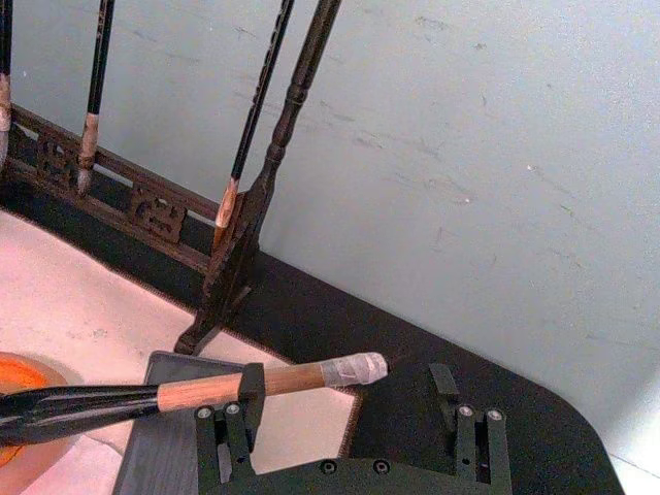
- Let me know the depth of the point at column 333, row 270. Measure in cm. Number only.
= 48.5
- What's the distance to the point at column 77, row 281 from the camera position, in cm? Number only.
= 33.7
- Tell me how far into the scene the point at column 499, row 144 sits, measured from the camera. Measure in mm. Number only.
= 388
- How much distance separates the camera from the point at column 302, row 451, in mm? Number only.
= 274
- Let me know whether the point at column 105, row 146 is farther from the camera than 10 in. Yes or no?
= Yes.
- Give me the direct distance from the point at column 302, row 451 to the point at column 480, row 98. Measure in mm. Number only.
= 337
